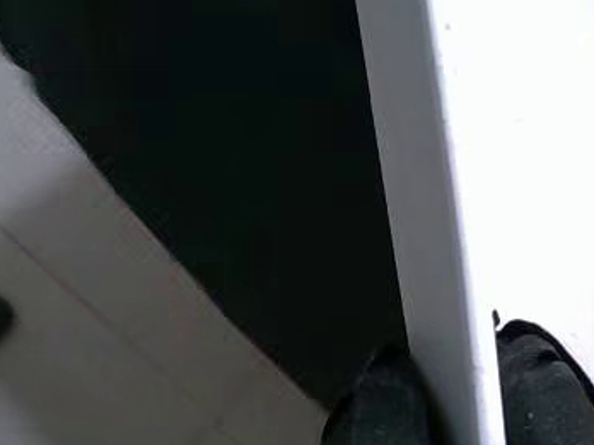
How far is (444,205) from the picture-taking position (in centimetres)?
7.5

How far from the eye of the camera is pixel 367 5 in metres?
0.094

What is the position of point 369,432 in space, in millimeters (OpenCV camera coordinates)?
(7, 21, 69)

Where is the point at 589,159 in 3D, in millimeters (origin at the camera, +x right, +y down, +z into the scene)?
(65, -14, 148)

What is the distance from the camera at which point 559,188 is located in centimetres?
14.1

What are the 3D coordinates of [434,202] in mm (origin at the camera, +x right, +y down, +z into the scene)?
(16, -2, 77)

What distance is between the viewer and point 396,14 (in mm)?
85

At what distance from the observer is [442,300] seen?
0.076 metres

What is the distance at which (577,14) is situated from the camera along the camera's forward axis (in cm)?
16.3

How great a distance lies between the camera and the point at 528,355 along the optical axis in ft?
0.257

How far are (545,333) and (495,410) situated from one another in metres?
0.022

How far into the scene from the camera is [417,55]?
0.080m

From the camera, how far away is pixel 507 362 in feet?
0.255
